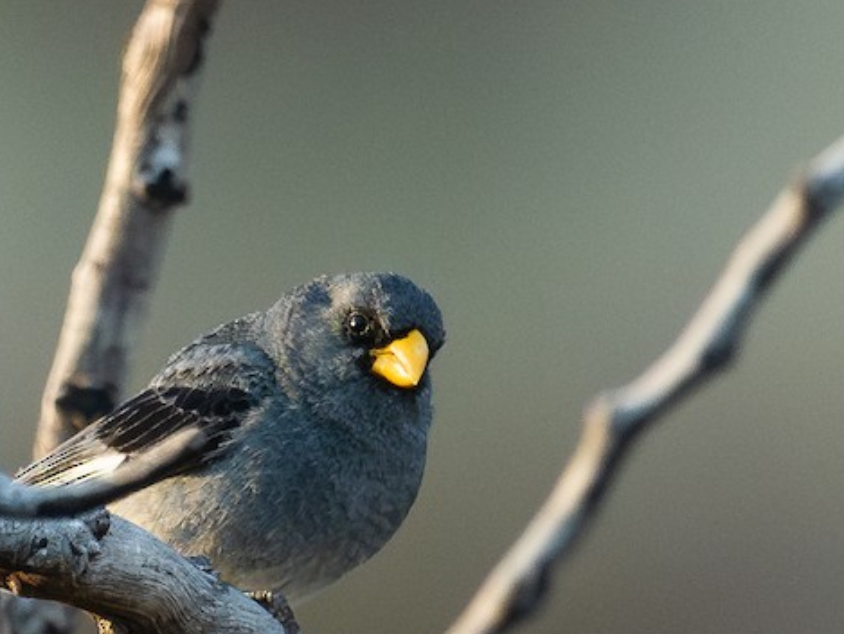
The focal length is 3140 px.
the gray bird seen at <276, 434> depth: 63.3 cm.
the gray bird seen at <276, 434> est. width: 5.6 cm.
